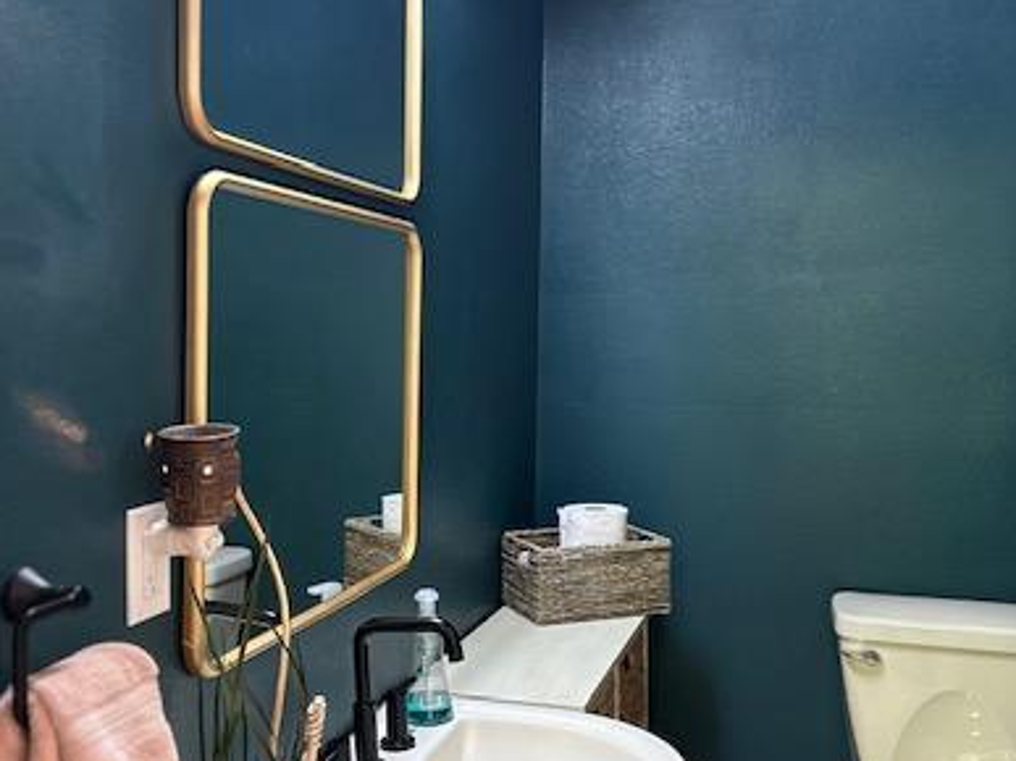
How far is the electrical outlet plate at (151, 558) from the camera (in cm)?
111.9
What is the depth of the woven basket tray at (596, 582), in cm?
233.4
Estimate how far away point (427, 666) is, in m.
1.697
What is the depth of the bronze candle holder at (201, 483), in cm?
112.2
